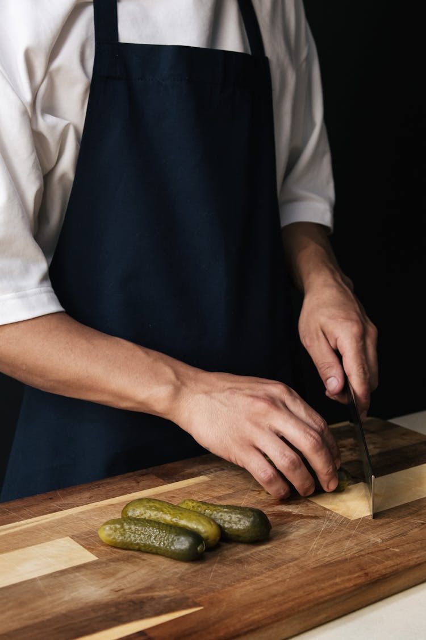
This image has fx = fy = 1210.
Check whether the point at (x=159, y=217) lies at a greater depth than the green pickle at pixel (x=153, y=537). yes
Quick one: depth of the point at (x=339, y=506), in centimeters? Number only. 121.0
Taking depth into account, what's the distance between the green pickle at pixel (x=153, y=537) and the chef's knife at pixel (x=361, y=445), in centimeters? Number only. 26.7
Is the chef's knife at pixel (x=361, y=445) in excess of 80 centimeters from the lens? yes
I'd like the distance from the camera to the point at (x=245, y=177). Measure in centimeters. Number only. 142.1
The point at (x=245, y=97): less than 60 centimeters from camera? no
